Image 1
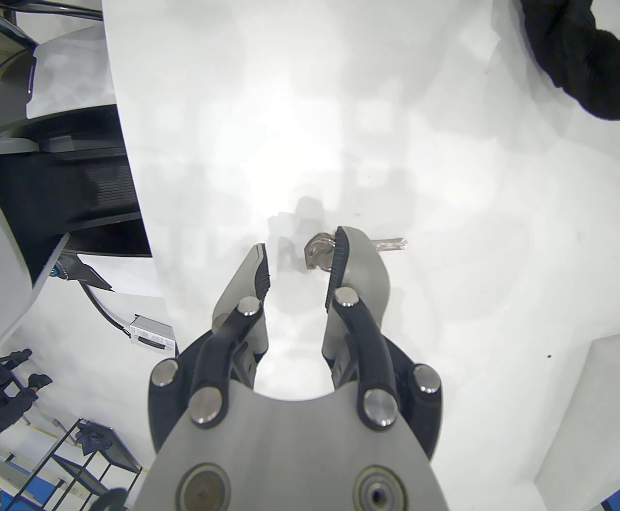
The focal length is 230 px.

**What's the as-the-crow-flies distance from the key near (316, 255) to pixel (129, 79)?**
15.3 centimetres

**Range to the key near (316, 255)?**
15.2 centimetres

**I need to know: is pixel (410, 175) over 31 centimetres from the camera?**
nope

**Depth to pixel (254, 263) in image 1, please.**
11.0 centimetres

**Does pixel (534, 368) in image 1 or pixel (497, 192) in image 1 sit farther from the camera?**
pixel (534, 368) in image 1

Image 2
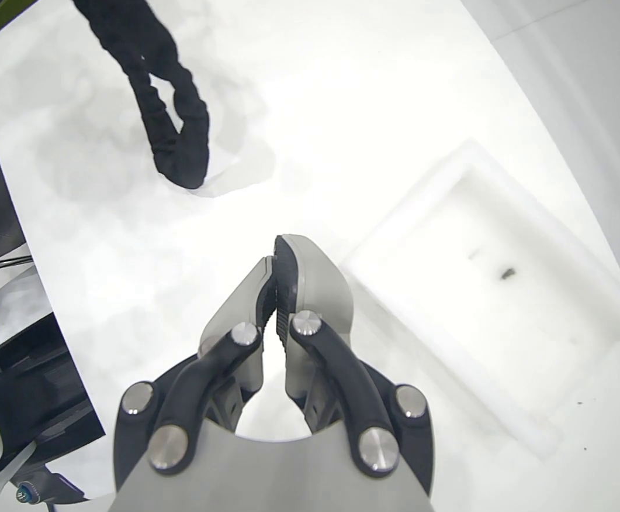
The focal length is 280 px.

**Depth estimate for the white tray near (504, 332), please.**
28.7 centimetres

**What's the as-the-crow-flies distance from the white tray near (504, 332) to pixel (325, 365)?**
28.7 centimetres

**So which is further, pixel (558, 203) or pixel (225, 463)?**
pixel (558, 203)

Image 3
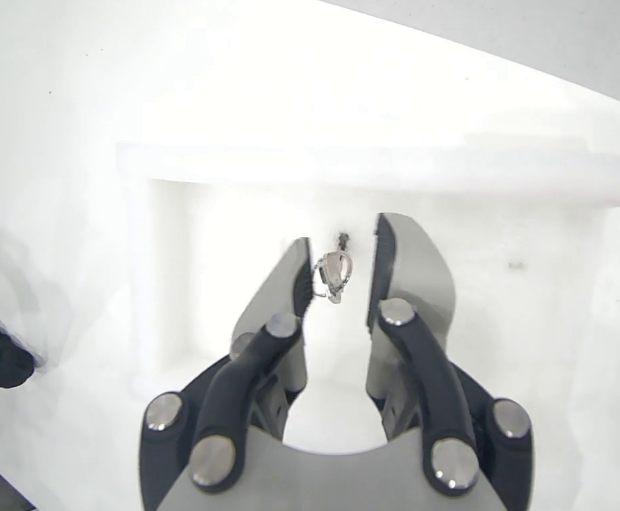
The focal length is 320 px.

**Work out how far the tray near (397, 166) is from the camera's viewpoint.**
13.4 centimetres

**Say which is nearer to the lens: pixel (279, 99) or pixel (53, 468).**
pixel (279, 99)

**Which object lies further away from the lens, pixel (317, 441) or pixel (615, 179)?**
pixel (317, 441)

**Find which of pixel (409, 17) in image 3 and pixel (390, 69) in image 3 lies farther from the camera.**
pixel (409, 17) in image 3

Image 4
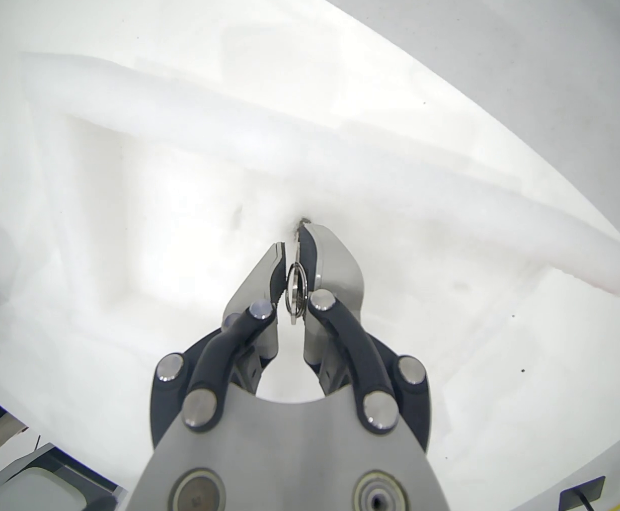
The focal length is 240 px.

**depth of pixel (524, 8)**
54.4 centimetres

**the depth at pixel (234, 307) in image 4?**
9.0 centimetres

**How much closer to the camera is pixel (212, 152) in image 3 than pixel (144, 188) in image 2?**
14.7 centimetres

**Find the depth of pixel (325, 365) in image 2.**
7.7 centimetres

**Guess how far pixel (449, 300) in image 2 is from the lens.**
29.0 centimetres

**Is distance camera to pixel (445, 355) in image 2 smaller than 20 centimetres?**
nope

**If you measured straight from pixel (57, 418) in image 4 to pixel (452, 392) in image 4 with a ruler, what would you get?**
47.1 centimetres

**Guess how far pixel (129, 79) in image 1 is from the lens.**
12.7 centimetres

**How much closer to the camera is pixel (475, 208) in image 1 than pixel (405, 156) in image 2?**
17.9 centimetres

